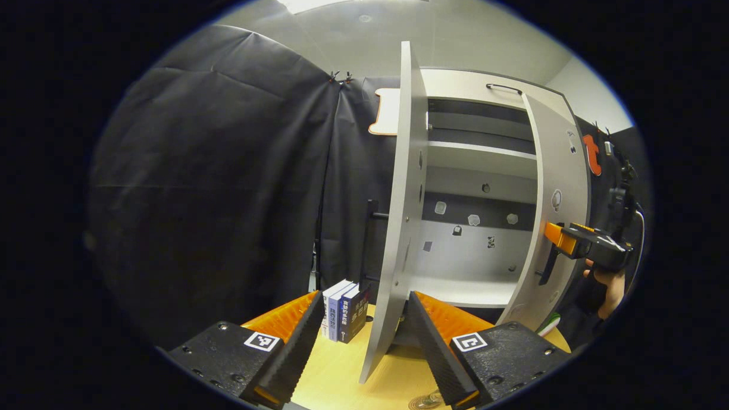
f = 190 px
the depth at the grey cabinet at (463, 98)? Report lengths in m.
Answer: 0.385 meters
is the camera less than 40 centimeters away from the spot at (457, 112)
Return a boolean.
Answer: False
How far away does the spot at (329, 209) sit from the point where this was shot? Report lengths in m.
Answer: 0.820 meters
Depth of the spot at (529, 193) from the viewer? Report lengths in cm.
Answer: 52.5 centimeters
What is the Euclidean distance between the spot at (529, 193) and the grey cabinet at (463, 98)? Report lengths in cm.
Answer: 47.7 centimeters
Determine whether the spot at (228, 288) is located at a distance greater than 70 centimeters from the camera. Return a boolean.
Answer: False
